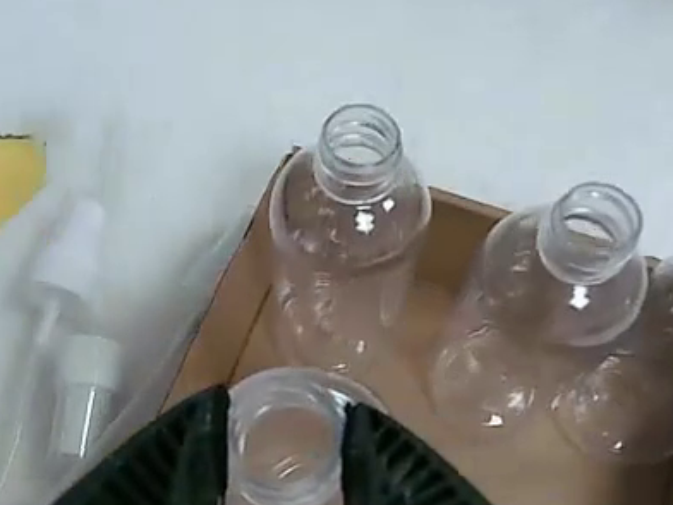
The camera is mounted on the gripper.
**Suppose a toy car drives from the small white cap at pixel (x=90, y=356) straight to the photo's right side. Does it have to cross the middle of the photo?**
yes

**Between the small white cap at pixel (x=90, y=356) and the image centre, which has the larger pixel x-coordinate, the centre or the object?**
the centre

